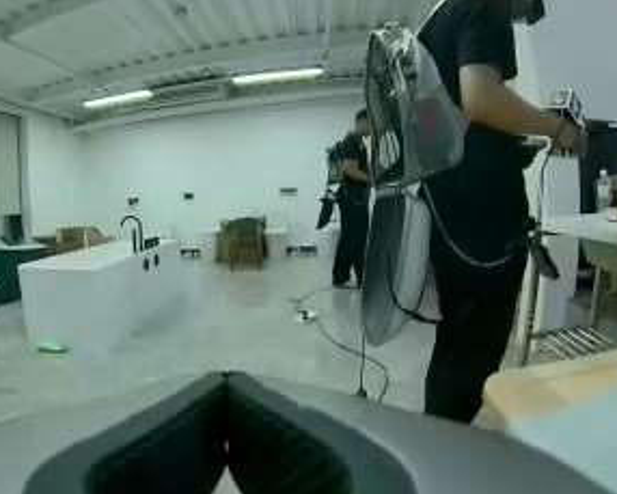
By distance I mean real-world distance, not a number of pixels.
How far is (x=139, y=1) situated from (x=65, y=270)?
8.307 ft

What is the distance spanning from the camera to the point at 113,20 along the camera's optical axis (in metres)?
2.42

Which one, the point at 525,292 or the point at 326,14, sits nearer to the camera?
the point at 525,292

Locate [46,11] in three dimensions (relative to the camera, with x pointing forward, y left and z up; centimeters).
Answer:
(181.5, 218.1, 207.8)

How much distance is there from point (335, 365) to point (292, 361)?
242mm

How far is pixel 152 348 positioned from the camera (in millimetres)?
1897

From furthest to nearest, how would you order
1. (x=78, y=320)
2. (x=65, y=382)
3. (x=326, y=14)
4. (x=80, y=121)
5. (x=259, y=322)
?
(x=80, y=121) > (x=326, y=14) > (x=259, y=322) > (x=78, y=320) > (x=65, y=382)

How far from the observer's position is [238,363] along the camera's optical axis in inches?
70.33

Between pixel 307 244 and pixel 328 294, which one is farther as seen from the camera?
pixel 307 244

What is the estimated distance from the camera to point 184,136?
4.71 metres

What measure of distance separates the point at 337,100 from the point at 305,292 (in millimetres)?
3099

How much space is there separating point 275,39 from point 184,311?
320.9cm

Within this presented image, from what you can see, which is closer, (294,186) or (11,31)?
(11,31)

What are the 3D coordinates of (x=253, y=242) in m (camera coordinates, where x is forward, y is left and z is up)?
(4.510, 0.758, 0.056)

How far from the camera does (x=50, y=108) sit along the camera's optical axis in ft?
12.83

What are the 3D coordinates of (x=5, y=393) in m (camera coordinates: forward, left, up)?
(1.139, 1.475, -0.806)

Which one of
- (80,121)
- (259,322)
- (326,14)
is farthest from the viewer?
(80,121)

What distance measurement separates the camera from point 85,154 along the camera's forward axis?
4.69 m

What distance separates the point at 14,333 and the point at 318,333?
2.29 meters

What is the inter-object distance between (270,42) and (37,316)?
3701 mm

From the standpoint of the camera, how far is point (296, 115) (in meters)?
4.74

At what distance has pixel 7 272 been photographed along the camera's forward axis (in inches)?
92.25

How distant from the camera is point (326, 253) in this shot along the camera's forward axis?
197.04 inches
